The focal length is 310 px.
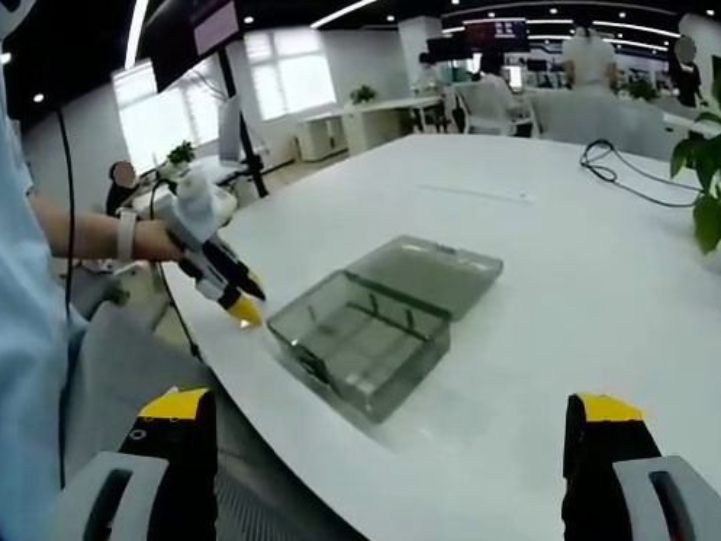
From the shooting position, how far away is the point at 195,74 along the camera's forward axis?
139.38 inches

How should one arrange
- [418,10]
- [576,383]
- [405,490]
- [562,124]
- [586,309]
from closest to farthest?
[405,490], [576,383], [586,309], [562,124], [418,10]

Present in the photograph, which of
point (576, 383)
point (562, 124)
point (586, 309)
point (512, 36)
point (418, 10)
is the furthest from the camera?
point (418, 10)

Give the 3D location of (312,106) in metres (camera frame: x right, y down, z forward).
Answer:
(-0.925, -2.938, 4.941)

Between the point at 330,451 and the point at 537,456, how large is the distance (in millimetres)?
169

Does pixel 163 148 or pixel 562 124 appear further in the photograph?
pixel 163 148

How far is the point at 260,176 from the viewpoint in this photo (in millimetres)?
1089

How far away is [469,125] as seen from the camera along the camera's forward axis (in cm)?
213.2

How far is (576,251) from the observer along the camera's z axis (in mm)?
360

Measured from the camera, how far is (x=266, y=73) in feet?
13.915

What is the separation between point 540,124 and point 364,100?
333.7 cm

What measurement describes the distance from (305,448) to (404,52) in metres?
6.485

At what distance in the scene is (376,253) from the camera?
0.414 m

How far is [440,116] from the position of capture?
374.9cm

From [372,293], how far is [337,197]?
0.452 m

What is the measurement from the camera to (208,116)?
3.937 metres

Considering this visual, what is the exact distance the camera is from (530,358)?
0.252m

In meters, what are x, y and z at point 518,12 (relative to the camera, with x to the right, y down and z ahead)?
(2.632, -4.552, 3.385)

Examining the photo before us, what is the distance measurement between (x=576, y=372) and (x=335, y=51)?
6248 mm

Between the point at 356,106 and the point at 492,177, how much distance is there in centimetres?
387.6

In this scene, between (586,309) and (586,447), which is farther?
(586,309)

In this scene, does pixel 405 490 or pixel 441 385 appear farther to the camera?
pixel 441 385

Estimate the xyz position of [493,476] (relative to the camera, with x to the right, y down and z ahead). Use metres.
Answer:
(0.094, 0.155, 0.174)
